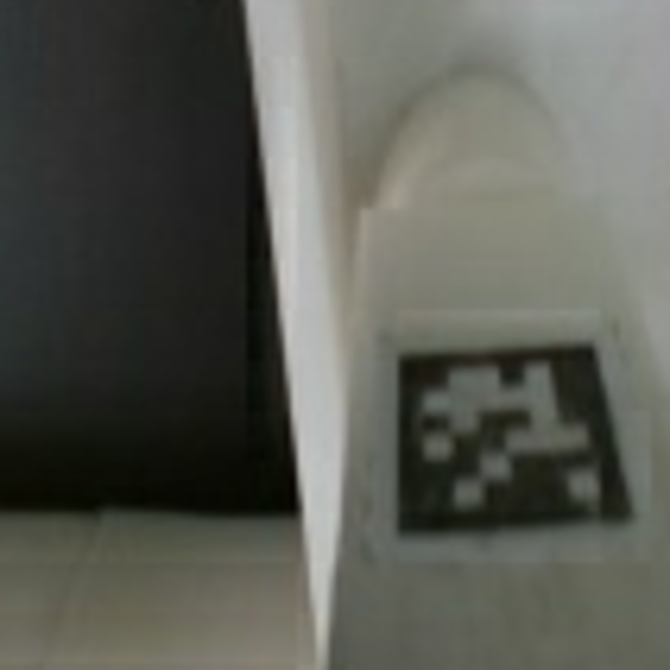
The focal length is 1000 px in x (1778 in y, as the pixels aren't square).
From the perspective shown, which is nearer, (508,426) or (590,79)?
(508,426)

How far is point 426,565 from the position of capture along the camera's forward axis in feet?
0.240

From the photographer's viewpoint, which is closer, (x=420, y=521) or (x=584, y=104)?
(x=420, y=521)

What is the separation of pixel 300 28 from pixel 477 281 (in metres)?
0.032

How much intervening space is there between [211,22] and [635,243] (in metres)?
0.066

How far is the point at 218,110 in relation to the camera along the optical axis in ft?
0.498

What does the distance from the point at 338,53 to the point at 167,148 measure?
0.090 ft

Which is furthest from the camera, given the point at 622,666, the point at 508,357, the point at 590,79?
the point at 590,79

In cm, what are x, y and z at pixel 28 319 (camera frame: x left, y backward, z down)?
(4.7, -16.2, -0.1)

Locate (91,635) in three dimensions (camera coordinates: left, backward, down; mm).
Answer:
(35, -152, 25)

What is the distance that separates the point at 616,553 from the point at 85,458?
111 millimetres

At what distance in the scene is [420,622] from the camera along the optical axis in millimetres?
70

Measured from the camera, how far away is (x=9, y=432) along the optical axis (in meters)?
0.166

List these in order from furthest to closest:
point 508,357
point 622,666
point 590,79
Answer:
point 590,79, point 508,357, point 622,666

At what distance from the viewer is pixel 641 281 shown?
151 millimetres

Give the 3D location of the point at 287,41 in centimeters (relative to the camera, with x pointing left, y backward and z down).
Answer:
(0.6, -11.9, -2.0)

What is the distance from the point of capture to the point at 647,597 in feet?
0.229

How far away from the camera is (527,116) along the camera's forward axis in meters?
0.141

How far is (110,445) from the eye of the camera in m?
0.165

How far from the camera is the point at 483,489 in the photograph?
0.257 ft

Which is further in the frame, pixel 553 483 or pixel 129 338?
pixel 129 338
